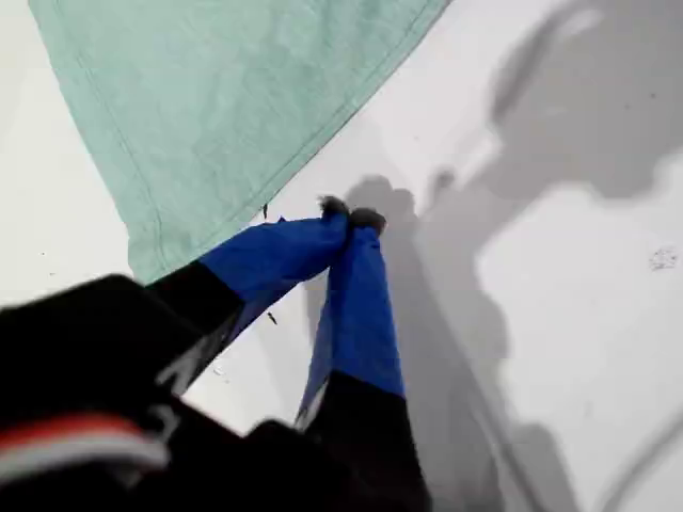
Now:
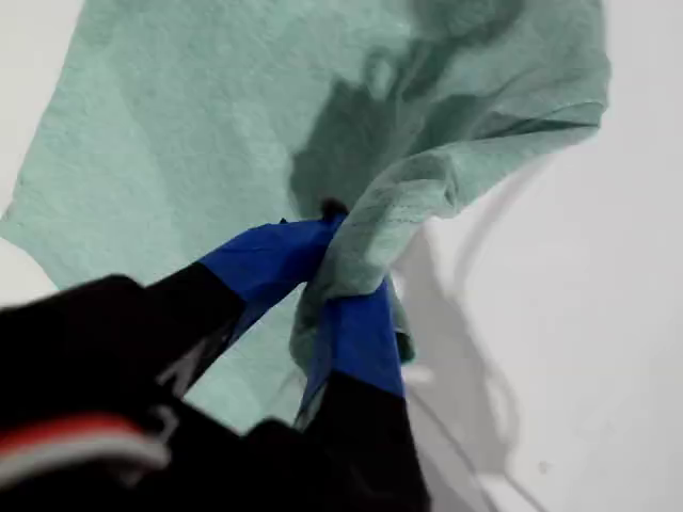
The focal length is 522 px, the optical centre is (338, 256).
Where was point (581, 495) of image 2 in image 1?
[661, 407]
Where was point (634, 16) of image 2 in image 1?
out of view
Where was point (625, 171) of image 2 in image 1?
out of view
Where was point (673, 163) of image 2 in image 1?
out of view
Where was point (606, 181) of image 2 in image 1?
out of view
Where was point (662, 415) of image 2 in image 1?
out of view
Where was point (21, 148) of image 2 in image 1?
out of view
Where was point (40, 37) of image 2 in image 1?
out of view
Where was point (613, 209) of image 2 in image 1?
out of view
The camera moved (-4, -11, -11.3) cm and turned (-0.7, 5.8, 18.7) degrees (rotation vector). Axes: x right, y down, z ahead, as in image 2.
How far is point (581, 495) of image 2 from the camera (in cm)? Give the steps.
In image 1: (661, 407)
Lens distortion: small
With the camera's turn undone = (661, 407) rotated by (0.7, -5.8, -18.7) degrees = (620, 295)
Disparity in y = 295 - 495 = -200 px
Pixels from centre = 295 - 256 = 39 px
Depth = (focal length · move down - pixels from centre · move ahead) / disparity = (522 · (-11) - 39 · (-11.3)) / (-200) = (-5742 - (-440.7)) / (-200) = -5301.3 / (-200) = 26.5 cm
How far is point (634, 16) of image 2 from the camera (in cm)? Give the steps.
In image 1: out of view, so can't triangulate
Estimated depth ≈ 20.2 cm
